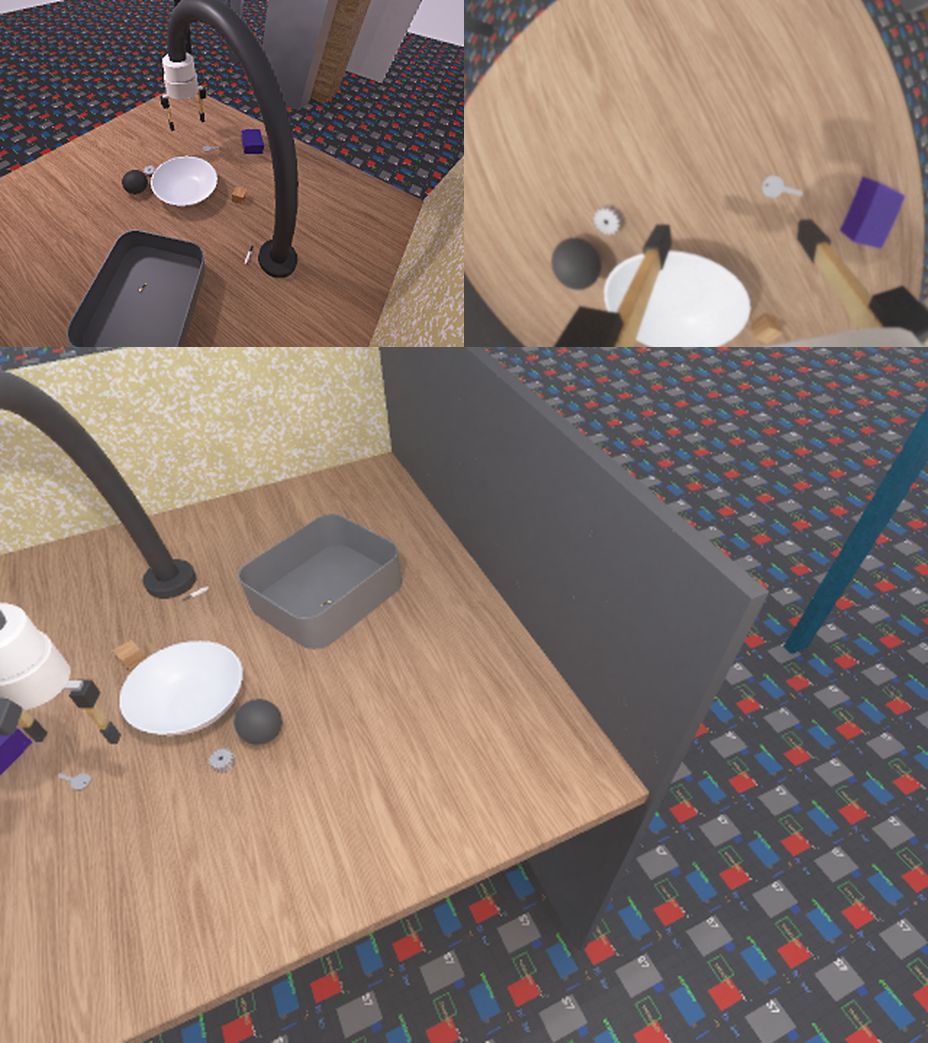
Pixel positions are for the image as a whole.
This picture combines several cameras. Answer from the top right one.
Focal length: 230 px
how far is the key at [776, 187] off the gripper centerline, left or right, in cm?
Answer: 5.6 cm right to line up with the key at [776, 187].
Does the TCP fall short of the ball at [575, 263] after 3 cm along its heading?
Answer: yes
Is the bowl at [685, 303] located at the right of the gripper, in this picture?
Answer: no
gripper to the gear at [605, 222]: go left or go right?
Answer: Easy: left.
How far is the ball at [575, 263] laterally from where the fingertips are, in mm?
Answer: It comes to 169 mm left.
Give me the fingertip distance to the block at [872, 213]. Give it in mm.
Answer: 201 mm away.
